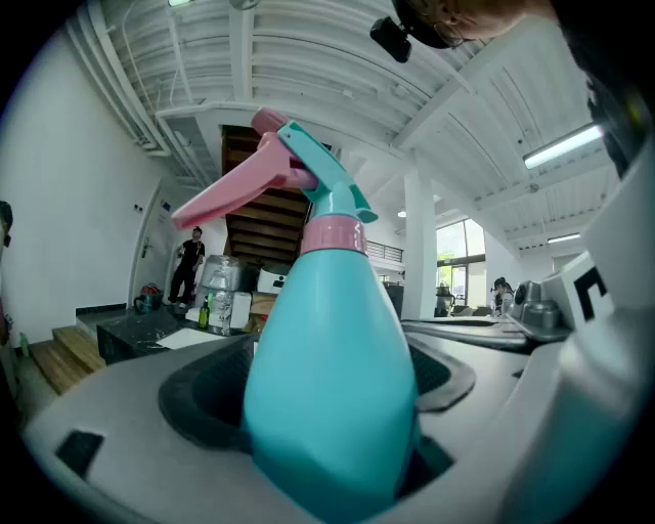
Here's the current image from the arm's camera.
### Depth reading at the surface at (372, 139)? In metres, please. Digits only.
1.29

### Report the depth value at the surface at (246, 316). In metres, please. Digits only.
1.38

### Quick one: depth of the surface at (295, 210)? In metres, please. Digits only.
2.15

### For this image, determine the depth of the surface at (263, 272). In metres, please. Digits only.
1.78

